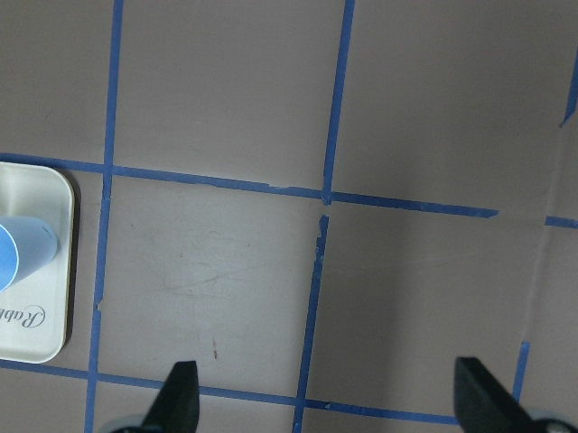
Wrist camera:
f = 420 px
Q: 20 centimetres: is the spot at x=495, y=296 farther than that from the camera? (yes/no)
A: Yes.
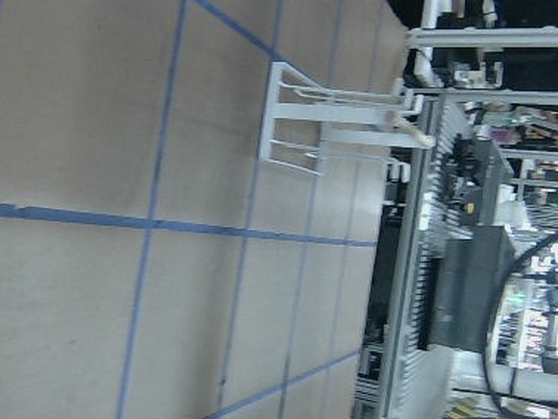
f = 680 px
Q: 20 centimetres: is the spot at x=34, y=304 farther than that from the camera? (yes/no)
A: Yes.
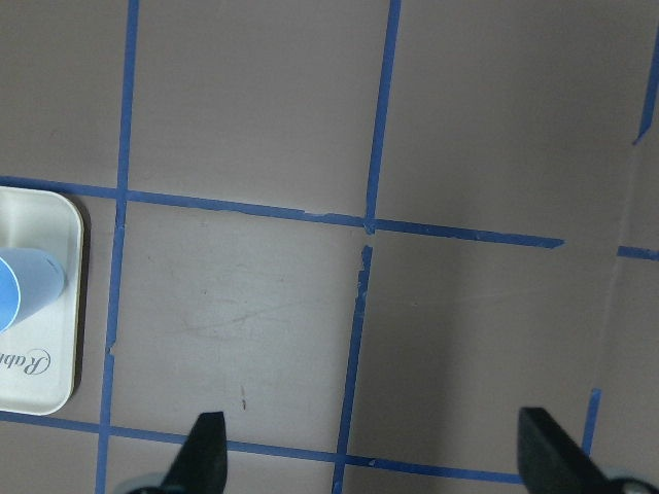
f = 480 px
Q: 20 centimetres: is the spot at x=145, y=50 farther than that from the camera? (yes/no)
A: Yes.
